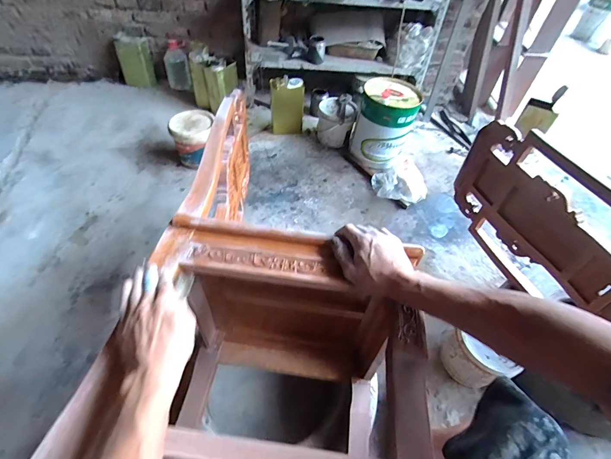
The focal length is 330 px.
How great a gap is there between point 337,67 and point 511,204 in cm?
113.2

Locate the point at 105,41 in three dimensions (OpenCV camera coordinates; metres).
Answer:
(-1.107, -1.038, 1.816)

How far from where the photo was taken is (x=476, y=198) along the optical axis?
114.4 cm

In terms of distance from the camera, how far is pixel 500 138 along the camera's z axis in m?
1.021

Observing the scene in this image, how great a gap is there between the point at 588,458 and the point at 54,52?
9.277 feet

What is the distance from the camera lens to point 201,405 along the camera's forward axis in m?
0.740

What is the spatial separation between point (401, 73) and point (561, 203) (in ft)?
3.747

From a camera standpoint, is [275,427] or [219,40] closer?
[275,427]

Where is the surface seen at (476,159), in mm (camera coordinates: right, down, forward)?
(582, -239, 1121)

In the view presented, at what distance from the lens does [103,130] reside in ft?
5.339

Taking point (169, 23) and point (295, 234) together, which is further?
point (169, 23)

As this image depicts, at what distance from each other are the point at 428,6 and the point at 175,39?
131.8 centimetres

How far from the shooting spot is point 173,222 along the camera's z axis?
549mm

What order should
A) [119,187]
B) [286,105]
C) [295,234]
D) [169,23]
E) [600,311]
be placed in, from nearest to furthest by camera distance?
[295,234]
[600,311]
[119,187]
[286,105]
[169,23]

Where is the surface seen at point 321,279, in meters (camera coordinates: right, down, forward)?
(0.024, 0.076, 0.492)

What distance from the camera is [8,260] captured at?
3.681ft

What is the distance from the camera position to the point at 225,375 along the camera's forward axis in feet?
3.101

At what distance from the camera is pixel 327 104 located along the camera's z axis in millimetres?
1612

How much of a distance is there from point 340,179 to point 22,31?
1862 mm

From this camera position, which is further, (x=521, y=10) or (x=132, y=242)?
(x=521, y=10)

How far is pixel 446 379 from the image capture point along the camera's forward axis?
0.992 meters

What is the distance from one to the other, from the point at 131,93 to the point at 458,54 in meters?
1.798

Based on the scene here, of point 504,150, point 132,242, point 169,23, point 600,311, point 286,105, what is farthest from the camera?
point 169,23
